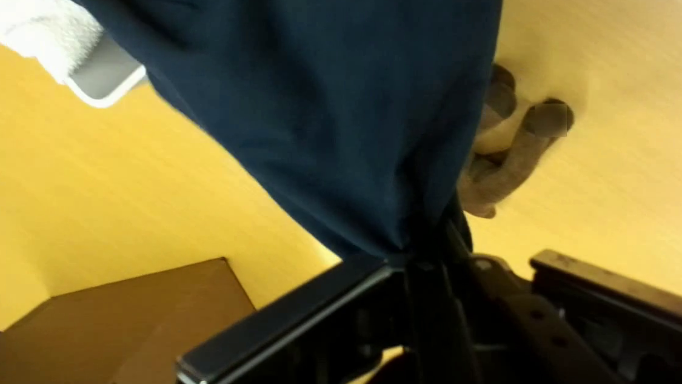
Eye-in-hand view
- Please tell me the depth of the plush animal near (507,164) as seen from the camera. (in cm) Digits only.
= 39.3
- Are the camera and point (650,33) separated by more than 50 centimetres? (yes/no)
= No
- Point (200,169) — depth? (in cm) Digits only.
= 58.0
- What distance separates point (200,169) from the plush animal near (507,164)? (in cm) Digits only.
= 37.9
